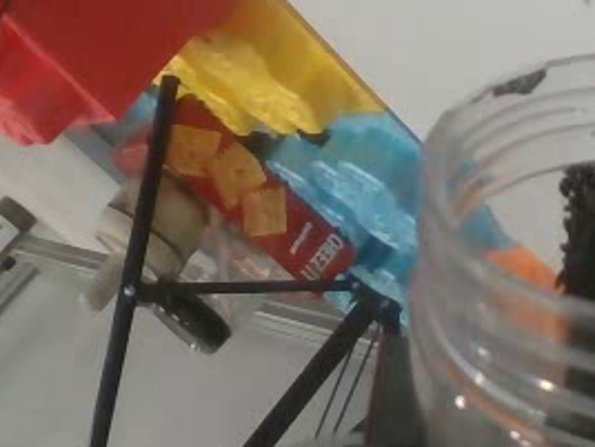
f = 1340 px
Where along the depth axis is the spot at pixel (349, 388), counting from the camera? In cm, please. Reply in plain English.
Around 139.8 cm.
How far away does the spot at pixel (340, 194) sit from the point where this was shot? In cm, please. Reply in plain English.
The depth is 108.0 cm.
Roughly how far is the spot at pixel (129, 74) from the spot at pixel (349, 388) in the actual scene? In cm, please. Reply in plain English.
I get 59.4 cm.
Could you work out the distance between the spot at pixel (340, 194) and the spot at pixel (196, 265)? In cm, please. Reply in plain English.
18.2 cm
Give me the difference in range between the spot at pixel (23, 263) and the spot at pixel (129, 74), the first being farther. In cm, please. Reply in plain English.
Depth difference is 165.8 cm.
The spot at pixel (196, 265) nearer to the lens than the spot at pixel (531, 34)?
no
